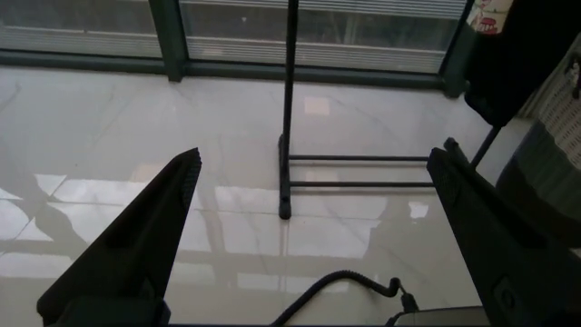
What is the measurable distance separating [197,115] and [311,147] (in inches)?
21.71

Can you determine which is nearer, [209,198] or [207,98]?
[209,198]

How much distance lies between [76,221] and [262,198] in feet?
1.913

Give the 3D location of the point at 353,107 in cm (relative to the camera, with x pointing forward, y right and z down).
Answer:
(146.4, 33.0, -27.9)

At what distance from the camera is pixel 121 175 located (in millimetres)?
1074

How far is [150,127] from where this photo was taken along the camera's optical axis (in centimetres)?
128.7

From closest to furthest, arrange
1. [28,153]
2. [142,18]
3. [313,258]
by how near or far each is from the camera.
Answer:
[313,258] < [28,153] < [142,18]

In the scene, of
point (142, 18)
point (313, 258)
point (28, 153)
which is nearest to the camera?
point (313, 258)

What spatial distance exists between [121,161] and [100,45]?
83.2 centimetres

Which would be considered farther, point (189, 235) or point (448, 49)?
point (448, 49)

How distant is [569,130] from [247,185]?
90.9 cm

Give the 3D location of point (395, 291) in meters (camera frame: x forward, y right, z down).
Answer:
(0.795, 0.293, 0.342)

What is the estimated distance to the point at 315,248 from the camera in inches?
35.31

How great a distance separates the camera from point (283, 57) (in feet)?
5.191

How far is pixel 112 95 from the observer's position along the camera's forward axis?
57.20 inches

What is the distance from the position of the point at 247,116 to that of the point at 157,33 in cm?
59.5

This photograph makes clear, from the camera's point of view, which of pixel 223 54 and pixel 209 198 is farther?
pixel 223 54

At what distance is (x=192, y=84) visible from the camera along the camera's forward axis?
156.3cm

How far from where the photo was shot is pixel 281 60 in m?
1.592

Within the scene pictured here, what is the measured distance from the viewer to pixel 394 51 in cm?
154.3

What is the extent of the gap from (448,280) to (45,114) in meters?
1.701

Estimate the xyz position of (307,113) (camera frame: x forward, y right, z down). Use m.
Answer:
(1.421, 0.099, -0.244)

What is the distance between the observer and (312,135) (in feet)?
4.249
